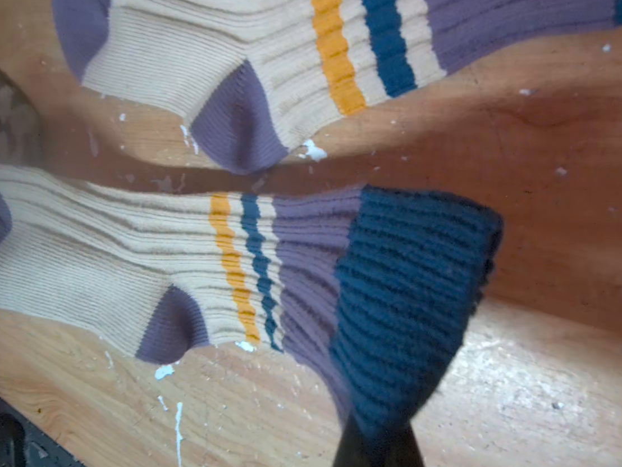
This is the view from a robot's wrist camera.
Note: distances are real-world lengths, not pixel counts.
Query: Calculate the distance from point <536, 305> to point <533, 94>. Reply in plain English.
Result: The distance of point <536, 305> from point <533, 94> is about 67 mm.
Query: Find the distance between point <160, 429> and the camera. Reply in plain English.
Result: In this image, the depth of point <160, 429> is roughly 269 mm.
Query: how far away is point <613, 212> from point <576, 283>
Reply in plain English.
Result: The distance from point <576, 283> to point <613, 212> is 24 mm.
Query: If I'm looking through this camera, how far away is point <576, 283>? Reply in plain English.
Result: Along the camera's viewing axis, point <576, 283> is 112 mm out.
